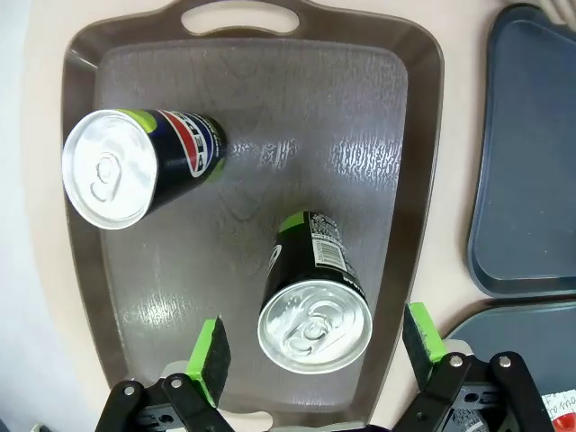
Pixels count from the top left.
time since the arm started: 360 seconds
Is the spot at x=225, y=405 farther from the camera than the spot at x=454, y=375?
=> Yes.
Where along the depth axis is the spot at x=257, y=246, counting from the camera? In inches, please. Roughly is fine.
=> 10 inches.
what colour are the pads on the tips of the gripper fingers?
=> the pads are bright green.
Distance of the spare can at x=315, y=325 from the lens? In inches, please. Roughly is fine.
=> 6 inches.
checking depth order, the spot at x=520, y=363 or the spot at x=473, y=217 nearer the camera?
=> The spot at x=520, y=363.
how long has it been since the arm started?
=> 360 seconds
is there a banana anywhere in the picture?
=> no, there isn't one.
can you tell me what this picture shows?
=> two dark drink cans are lying on a brown tray with a handle hole, with a gripper's fingers at the bottom and other dark trays off to the right.
